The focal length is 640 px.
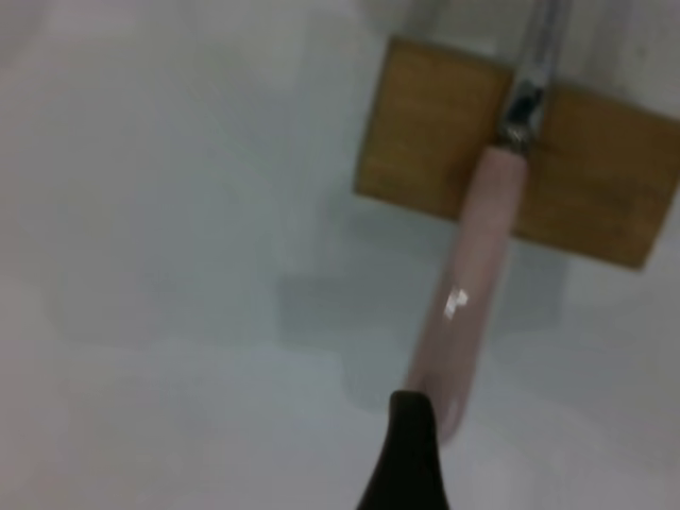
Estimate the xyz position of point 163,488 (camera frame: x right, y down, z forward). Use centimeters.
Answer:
(-5.5, 7.3, 20.8)

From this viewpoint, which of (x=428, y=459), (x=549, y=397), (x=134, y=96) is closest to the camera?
(x=428, y=459)

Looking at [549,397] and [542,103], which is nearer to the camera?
[542,103]

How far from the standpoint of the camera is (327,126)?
170mm

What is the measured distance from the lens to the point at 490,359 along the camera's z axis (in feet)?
0.62

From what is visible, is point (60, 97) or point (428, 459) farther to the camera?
point (60, 97)

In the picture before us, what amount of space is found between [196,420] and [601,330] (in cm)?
12.3

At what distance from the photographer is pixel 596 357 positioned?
7.42 inches

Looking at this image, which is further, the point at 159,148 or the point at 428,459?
the point at 159,148

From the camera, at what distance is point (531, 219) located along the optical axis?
14.4 centimetres

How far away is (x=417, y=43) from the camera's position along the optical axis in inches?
5.46

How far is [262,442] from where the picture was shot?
20.1 cm

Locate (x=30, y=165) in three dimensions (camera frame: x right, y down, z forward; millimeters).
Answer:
(-82, -26, 177)

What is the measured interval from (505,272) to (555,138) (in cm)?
5.1

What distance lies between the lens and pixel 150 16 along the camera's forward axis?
0.16m

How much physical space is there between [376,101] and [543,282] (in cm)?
7.6

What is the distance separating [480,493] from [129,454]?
11.1 centimetres

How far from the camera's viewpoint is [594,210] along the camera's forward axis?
0.14m

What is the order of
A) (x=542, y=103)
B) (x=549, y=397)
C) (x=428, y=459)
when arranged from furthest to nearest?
(x=549, y=397)
(x=542, y=103)
(x=428, y=459)

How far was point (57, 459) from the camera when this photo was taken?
0.675 ft

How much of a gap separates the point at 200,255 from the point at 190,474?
0.240 ft

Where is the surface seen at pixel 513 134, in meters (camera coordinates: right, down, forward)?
(0.037, -0.026, 0.136)

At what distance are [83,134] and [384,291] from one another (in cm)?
9.2
